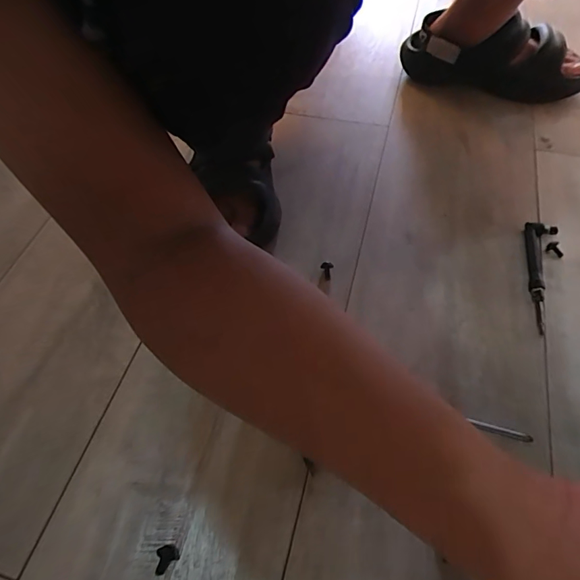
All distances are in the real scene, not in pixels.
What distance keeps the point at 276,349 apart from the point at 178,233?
3.64 inches

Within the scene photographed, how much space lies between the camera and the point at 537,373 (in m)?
0.392

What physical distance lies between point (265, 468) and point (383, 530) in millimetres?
110

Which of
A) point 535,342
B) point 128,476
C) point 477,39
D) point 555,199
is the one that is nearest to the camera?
point 128,476

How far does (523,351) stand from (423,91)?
44.6 centimetres

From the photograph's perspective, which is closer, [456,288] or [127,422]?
[127,422]

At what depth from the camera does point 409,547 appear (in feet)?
1.062

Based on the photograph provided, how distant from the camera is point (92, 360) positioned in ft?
1.393

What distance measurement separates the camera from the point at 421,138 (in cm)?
58.3

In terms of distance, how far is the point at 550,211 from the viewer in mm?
494

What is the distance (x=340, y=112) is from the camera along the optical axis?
0.634 meters

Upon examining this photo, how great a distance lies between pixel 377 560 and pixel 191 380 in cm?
22.5

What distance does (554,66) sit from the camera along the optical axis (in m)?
0.573

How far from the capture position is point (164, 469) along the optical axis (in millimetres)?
368

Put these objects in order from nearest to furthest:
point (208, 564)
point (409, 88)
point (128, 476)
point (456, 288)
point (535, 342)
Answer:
point (208, 564) → point (128, 476) → point (535, 342) → point (456, 288) → point (409, 88)

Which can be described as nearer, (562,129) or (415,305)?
(415,305)

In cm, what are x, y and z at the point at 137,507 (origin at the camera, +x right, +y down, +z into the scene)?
(-13.1, 18.8, 35.1)

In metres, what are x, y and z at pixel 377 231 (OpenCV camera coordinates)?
(0.107, -0.072, 0.499)

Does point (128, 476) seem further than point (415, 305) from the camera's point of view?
No

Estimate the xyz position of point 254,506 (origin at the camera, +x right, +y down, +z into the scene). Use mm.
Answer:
(-30, 185, 346)

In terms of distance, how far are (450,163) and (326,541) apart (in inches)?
18.80

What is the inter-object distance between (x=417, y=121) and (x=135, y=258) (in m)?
0.514

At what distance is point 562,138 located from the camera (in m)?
0.570
